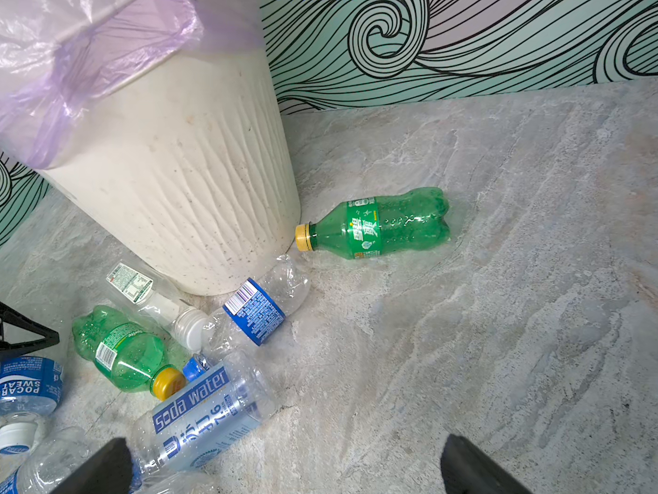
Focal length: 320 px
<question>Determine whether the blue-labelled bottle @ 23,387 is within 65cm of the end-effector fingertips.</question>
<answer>Yes.</answer>
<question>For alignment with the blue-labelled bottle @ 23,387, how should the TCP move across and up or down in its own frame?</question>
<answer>Left 27.4cm, down 16.2cm.</answer>
